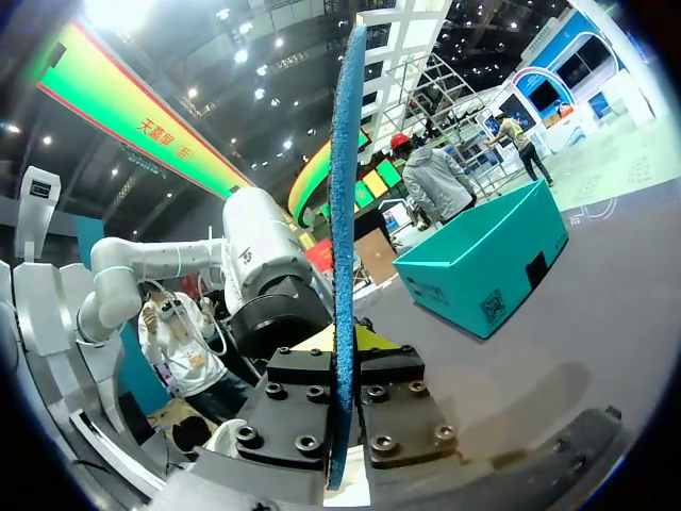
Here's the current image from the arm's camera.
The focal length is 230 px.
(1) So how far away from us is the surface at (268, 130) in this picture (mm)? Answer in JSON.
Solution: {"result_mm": 5805}
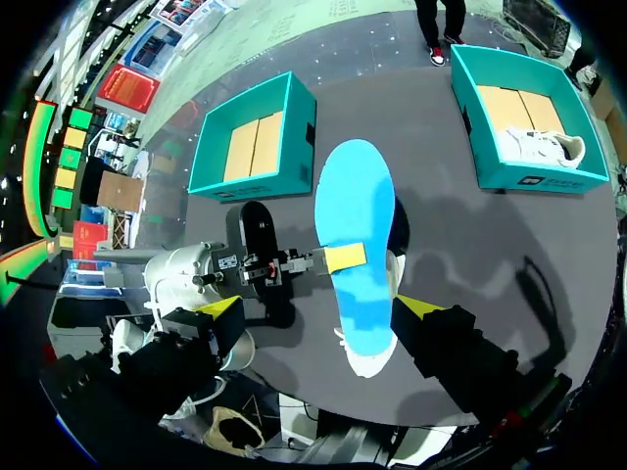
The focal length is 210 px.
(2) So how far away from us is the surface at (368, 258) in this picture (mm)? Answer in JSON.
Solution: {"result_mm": 204}
